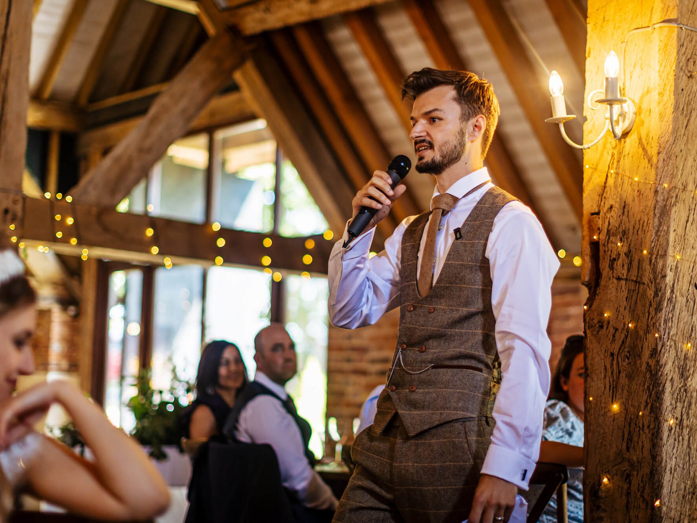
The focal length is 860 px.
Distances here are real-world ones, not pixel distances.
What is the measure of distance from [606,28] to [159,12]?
22.6 feet

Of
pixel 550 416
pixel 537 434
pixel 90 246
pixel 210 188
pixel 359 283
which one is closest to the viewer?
pixel 537 434

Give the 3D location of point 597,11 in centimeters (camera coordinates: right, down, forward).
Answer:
(70, -70, 241)

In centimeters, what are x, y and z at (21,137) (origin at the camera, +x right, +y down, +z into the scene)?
(-164, -62, 434)

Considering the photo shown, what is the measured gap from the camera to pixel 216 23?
19.9 ft

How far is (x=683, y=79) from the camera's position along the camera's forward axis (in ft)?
7.12

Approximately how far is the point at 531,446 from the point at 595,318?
0.59 metres

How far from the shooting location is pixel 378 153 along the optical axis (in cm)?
616

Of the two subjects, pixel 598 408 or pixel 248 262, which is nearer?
pixel 598 408

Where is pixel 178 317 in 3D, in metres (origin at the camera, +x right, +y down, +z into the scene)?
(-1.71, 0.56, 8.65)

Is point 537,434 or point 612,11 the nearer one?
point 537,434

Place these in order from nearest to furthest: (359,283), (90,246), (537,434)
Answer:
(537,434)
(359,283)
(90,246)

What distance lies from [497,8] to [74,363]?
691cm

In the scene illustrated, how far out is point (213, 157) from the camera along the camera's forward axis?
828 cm

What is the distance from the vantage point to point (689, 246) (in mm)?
2167

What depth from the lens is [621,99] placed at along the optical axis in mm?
2186

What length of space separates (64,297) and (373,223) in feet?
27.2

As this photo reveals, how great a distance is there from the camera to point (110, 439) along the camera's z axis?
1.28 metres

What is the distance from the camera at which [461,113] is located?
6.75 feet

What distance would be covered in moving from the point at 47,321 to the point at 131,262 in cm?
154

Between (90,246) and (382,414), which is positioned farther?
(90,246)

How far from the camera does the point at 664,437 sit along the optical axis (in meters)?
2.09

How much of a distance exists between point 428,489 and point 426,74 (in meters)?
0.97
